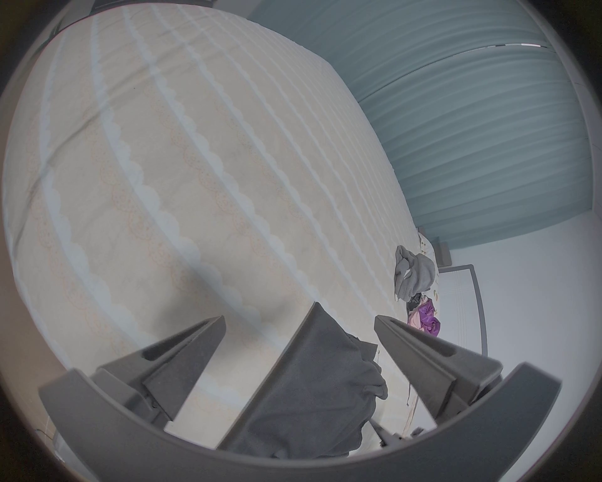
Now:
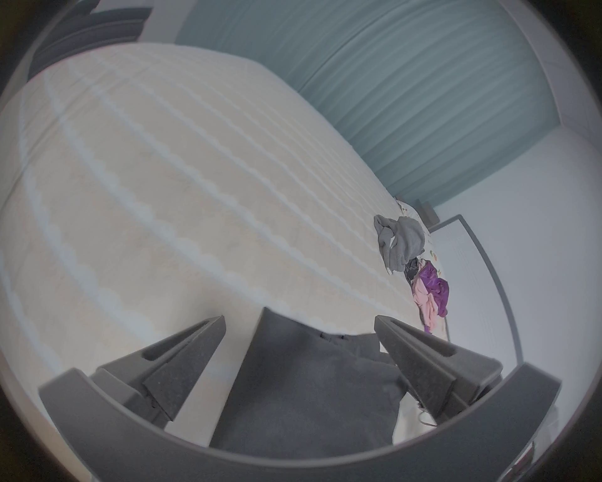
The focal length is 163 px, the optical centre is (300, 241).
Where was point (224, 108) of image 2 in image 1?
[306, 114]
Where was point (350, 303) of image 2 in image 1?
[364, 315]
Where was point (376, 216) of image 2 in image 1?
[399, 247]
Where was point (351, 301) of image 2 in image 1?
[365, 313]
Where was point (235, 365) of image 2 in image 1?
[288, 341]
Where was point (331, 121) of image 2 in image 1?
[380, 139]
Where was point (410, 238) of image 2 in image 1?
[423, 275]
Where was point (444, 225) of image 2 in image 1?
[454, 270]
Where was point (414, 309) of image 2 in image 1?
hidden
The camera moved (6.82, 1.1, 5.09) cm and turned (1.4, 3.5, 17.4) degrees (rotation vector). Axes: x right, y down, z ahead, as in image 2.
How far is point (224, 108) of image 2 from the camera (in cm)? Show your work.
Match in image 1: (306, 114)
Lens distortion: too large to triangulate
Depth ~ 26.0 cm
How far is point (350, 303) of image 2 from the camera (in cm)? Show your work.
Match in image 1: (364, 315)
Lens distortion: too large to triangulate
Depth ~ 25.4 cm
